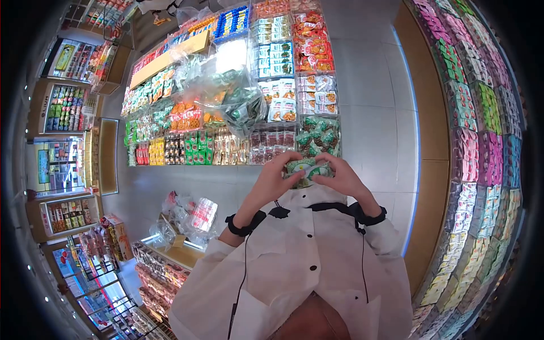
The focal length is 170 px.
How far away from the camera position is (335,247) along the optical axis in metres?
0.307

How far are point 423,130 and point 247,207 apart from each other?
64.19 inches

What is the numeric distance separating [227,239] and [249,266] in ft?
0.544

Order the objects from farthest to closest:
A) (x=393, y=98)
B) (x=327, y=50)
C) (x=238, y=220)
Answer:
(x=393, y=98) → (x=327, y=50) → (x=238, y=220)

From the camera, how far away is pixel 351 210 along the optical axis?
428 mm

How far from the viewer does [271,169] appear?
1.235ft

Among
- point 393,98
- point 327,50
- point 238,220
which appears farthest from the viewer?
point 393,98

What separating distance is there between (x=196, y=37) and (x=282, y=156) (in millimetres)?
1040

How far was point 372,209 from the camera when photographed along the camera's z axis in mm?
356

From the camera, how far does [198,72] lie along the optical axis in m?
0.744

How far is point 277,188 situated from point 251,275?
193mm

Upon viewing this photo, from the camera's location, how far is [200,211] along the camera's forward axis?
1.869m

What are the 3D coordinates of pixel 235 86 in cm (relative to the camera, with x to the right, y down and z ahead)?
(-15.5, -37.4, 70.6)

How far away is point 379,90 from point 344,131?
22.02 inches

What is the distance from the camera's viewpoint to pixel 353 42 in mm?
1359

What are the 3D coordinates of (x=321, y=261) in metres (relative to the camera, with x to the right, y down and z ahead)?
(0.089, 0.159, 0.261)

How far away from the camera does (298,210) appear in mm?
461

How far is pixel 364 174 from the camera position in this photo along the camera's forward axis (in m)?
1.383

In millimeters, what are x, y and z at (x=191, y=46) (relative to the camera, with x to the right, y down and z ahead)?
(-437, -684, 711)

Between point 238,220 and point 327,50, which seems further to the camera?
point 327,50

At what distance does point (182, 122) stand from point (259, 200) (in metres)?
0.849

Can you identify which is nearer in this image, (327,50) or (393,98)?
(327,50)
